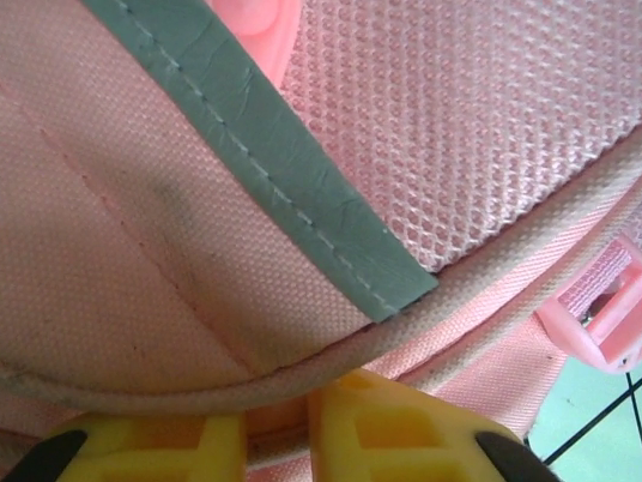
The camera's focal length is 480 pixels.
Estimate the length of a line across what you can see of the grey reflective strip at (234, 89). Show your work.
True size ≈ 1.2 cm
Edges: (194, 126), (257, 70)
Size in the image = √((257 − 194)² + (126 − 70)²) = 84 px
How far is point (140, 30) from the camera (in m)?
0.061
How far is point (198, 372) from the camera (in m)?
0.072
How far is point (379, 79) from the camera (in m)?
0.073
